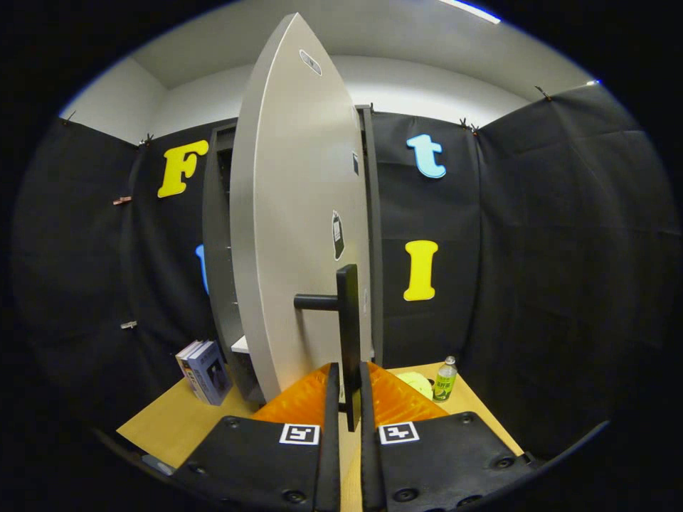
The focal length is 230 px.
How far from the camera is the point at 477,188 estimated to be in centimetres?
89.4

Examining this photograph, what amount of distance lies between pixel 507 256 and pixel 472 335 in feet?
1.555

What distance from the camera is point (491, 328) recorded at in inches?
32.06

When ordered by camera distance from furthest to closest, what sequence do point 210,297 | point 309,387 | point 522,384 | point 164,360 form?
1. point 164,360
2. point 522,384
3. point 210,297
4. point 309,387

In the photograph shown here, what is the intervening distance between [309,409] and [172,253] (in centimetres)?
103.2

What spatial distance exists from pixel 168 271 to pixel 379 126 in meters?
1.156

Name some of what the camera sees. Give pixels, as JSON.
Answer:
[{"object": "tabletop", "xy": [172, 419]}, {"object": "door handle", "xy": [348, 333]}, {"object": "cabinet door", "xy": [294, 234]}]

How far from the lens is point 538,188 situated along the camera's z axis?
1.832 ft

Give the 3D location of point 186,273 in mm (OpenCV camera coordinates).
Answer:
(-658, 76, 827)

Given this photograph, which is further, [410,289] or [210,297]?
[410,289]

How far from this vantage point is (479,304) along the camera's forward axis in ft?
3.020

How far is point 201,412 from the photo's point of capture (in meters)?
0.479

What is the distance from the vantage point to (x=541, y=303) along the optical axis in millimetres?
564

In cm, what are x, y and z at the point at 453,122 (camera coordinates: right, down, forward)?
(54.3, -76.9, 87.5)

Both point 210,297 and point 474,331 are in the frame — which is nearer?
point 210,297

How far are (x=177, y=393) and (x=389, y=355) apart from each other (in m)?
0.936

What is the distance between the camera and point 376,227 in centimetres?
39.8

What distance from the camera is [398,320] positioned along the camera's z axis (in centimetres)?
94.5
